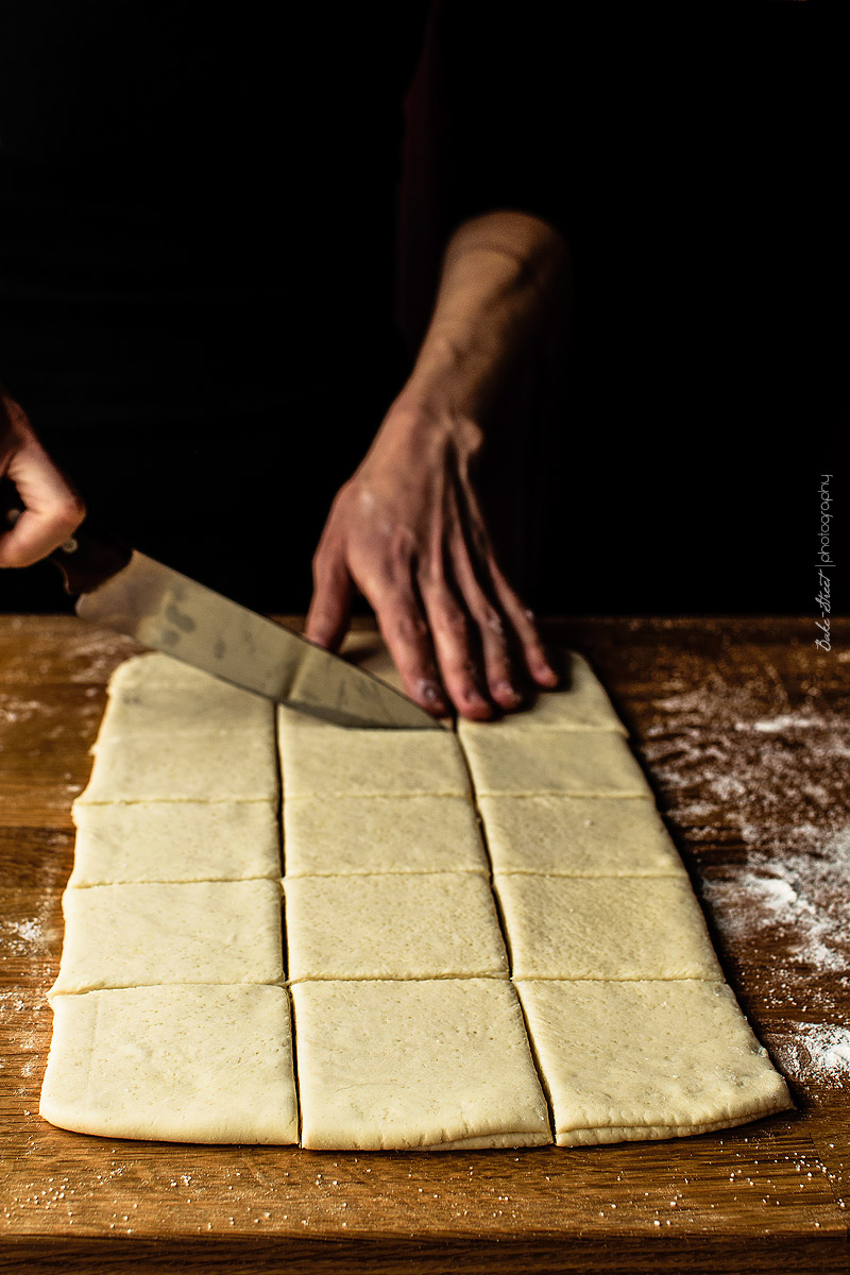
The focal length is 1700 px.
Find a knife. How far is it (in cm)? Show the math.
Position in the image: (222, 635)
Endpoints: (50, 555), (443, 727)
Size in the image = √((443 - 50)² + (727 - 555)²) = 429 px
Actual size ≈ 22.4 cm
Depth = focal length · actual size / size in the image = 1700 · 22.4 / 429 = 88.8 cm
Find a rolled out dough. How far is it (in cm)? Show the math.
Position in the image: (384, 932)
Endpoints: (68, 891), (730, 993)
Size in the image = √((730 - 68)² + (993 - 891)²) = 670 px
Actual size ≈ 30.4 cm
Depth = focal length · actual size / size in the image = 1700 · 30.4 / 670 = 77.1 cm
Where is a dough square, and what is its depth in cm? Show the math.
Position in the image: (646, 1058)
Endpoints: (531, 1038), (784, 1082)
Size in the image = √((784 - 531)² + (1082 - 1038)²) = 257 px
Actual size ≈ 10.9 cm
Depth = focal length · actual size / size in the image = 1700 · 10.9 / 257 = 72.1 cm
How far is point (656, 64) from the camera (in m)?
1.18
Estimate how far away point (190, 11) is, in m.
0.96
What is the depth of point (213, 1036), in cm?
72.2
